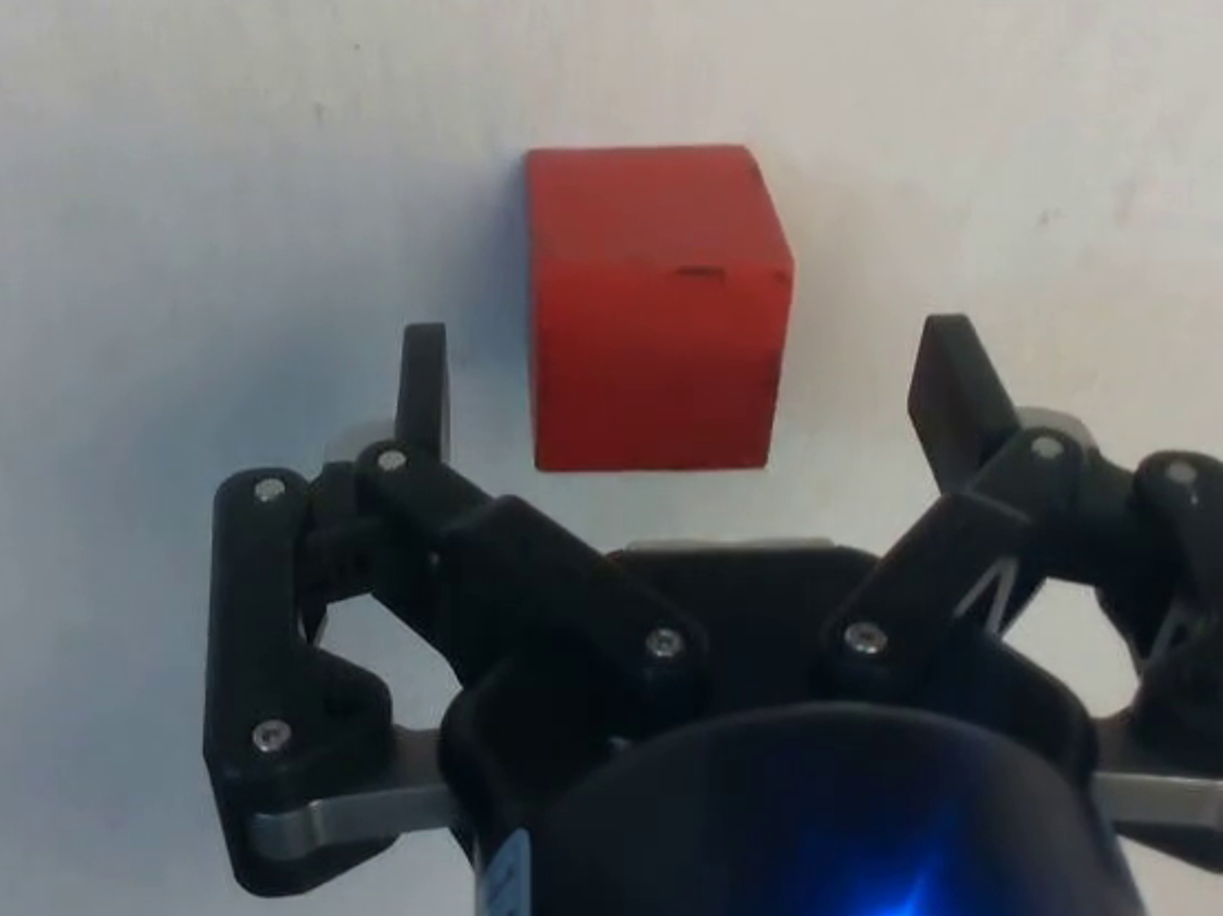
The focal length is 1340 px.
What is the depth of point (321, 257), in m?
0.30
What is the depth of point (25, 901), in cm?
45.5
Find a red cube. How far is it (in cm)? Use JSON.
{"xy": [656, 299], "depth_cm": 25.1}
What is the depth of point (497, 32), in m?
0.27
